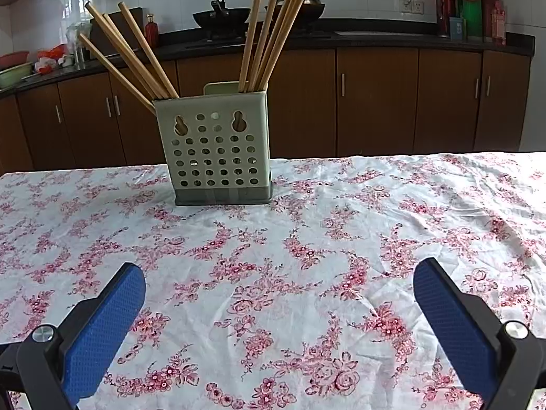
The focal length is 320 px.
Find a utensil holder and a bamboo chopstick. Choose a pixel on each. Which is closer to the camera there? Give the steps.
Utensil holder: pixel (215, 136), depth ≈ 36.9 cm
Bamboo chopstick: pixel (162, 76), depth ≈ 32.5 cm
Depths: 32.5 < 36.9
Answer: bamboo chopstick
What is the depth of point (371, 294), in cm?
25.8
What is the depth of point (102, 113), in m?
1.536
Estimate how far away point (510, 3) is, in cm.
142.6
